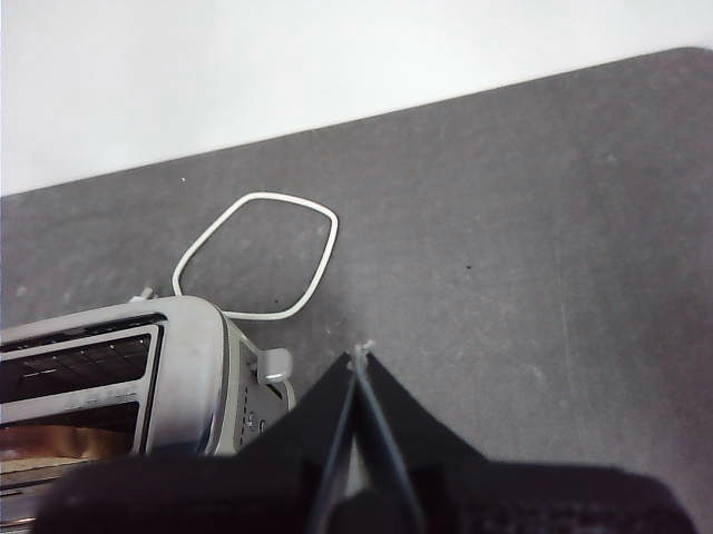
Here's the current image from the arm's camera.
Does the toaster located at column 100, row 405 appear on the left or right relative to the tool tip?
Left.

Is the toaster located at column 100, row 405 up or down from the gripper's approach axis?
Down.

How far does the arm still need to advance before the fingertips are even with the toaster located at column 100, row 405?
~17.2 cm.

